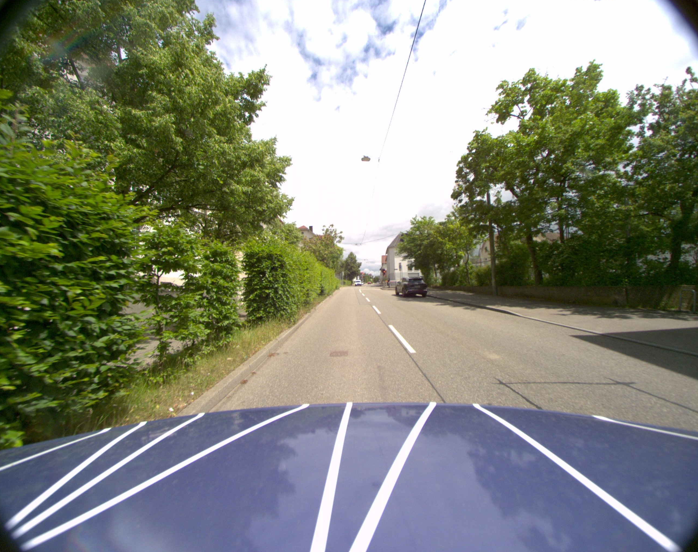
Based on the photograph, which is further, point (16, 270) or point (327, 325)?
point (327, 325)

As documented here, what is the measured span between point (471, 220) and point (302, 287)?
1362 cm

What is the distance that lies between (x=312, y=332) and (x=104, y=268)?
616cm

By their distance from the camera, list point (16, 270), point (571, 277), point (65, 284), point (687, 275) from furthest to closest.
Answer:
point (571, 277) → point (687, 275) → point (65, 284) → point (16, 270)

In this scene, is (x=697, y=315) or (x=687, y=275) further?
(x=687, y=275)

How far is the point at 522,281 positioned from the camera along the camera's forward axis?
15287mm

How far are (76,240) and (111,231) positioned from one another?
340 mm

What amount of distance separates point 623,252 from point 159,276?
14855mm

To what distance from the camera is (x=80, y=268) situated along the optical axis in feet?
6.55

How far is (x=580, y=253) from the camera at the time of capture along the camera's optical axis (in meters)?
11.0

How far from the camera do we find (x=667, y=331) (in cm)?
615

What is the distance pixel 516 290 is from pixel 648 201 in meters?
7.90

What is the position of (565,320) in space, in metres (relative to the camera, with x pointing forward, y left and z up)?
(8.09, -7.14, -1.47)

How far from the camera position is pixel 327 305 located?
50.9 feet

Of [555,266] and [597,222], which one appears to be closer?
[597,222]

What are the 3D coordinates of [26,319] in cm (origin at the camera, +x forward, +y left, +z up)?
(151, 197, -26)

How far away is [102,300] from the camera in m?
2.17

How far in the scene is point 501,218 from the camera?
16.5 meters

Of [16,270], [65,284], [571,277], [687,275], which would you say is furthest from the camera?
[571,277]

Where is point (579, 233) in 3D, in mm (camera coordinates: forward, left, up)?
(12300, -11500, 2079)

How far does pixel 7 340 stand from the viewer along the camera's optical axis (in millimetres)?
1478

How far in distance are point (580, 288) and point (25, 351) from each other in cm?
1560

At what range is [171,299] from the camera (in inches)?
146
